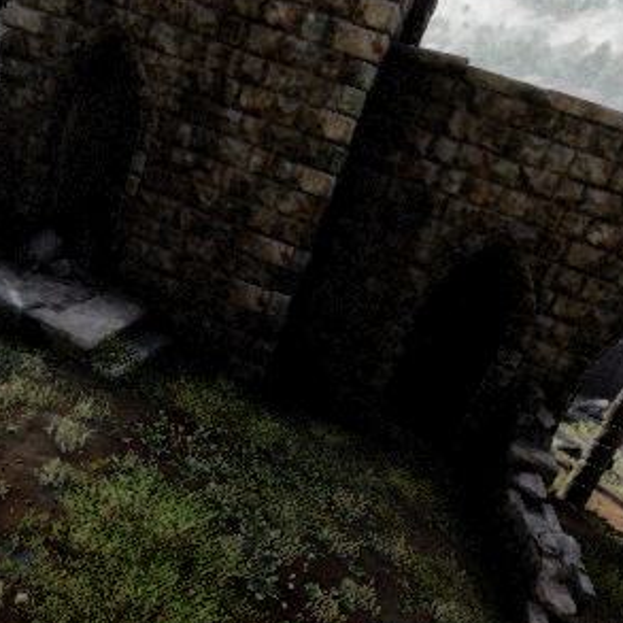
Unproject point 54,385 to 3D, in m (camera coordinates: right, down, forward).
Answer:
(-3.39, 0.99, 8.51)

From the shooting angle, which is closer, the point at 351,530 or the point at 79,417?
the point at 79,417

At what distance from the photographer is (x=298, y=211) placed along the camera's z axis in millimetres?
10856

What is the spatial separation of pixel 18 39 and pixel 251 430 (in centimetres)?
757

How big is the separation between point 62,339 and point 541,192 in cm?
769

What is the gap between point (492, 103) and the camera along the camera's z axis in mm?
11160

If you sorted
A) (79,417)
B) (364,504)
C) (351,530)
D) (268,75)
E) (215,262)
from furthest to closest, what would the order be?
(215,262) → (268,75) → (364,504) → (351,530) → (79,417)

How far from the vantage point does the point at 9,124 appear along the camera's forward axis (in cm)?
1135

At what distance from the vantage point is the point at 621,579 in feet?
37.7

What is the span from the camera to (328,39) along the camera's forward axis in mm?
10261

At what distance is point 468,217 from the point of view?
455 inches

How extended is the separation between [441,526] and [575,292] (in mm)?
4342

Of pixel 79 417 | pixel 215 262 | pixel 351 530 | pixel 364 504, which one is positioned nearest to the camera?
pixel 79 417

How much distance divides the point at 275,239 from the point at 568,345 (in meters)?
5.11

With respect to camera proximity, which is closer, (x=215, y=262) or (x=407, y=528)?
(x=407, y=528)

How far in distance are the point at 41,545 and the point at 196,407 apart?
3.99 m

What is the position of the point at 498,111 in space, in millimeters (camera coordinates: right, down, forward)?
(2800, -3049, 11173)

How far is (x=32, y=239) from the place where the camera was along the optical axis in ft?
38.3

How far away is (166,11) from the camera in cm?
1054

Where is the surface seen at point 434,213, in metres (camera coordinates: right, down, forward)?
(1.94, -1.57, 11.64)

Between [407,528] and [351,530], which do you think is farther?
[407,528]

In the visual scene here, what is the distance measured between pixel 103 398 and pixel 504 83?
7.65m

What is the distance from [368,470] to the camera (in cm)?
1035
